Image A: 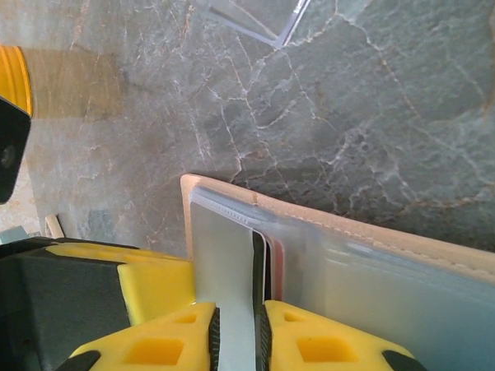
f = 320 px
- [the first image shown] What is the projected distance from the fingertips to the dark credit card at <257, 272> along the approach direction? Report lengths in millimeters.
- 22 mm
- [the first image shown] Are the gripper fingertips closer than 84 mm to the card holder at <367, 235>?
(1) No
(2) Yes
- (2) Yes
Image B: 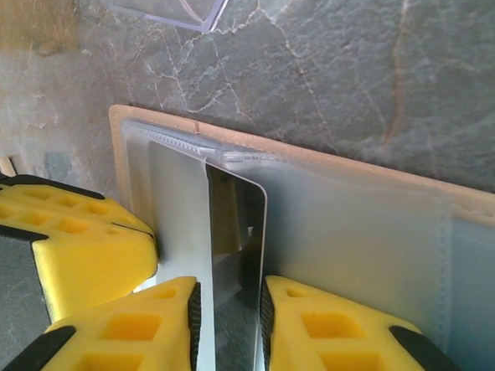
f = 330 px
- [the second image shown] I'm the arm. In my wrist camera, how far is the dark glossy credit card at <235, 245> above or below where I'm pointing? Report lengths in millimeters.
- 11 mm up
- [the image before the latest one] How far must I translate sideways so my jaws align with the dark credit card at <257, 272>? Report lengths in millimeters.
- 6 mm to the right
